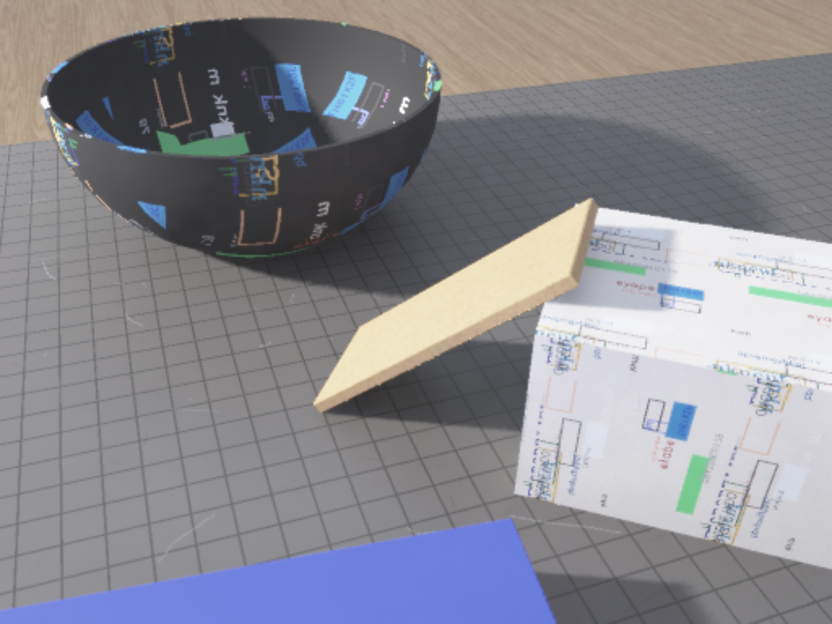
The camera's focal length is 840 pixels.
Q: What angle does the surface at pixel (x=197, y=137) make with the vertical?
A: Around 45 deg
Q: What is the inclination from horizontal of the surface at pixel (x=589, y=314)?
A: Around 0 deg
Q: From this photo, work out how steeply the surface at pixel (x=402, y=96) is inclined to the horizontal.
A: Around 72 deg
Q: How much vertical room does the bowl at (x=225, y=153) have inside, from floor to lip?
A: Around 6.8 cm
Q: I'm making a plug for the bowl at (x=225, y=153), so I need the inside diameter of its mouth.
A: Around 18.4 cm
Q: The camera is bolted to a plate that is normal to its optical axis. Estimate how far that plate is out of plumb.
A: Around 36 deg
